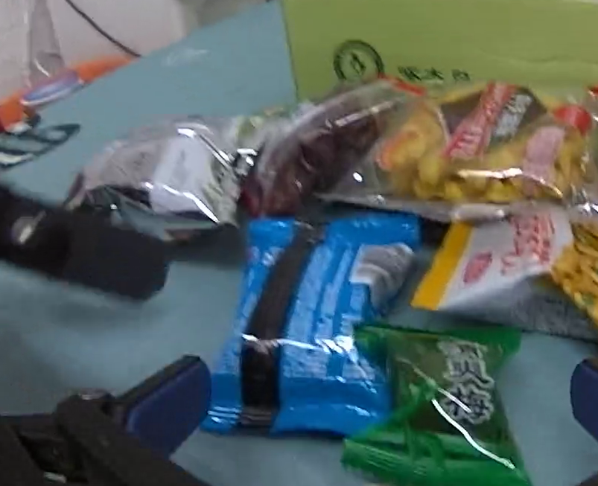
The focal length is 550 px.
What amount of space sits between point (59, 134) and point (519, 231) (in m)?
0.411

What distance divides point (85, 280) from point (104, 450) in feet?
0.204

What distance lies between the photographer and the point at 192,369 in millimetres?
120

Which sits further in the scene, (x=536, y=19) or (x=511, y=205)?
(x=536, y=19)

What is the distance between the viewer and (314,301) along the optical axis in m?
0.189

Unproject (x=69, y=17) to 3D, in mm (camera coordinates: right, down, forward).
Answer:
(-458, -422, 946)

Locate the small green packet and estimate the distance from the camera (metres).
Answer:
(446, 425), 0.141 metres

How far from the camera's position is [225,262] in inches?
10.22

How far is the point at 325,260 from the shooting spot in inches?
8.09

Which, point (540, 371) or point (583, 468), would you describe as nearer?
point (583, 468)

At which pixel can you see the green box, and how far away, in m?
[528, 45], 0.260 m

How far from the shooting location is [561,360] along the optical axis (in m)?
0.175

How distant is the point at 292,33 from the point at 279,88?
9.7cm

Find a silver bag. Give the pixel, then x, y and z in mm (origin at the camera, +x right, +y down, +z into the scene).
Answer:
(170, 172), at (-58, -31, 243)

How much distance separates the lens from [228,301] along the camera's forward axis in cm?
23.7

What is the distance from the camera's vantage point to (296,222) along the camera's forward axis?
23.7 cm

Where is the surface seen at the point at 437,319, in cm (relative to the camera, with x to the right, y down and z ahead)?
(5.2, 2.9, 20.5)

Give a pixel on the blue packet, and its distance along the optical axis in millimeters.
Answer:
[304,321], 183 millimeters

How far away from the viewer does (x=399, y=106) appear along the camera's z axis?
237 millimetres

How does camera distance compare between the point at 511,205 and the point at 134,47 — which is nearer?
the point at 511,205

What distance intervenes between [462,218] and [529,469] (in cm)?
9.4
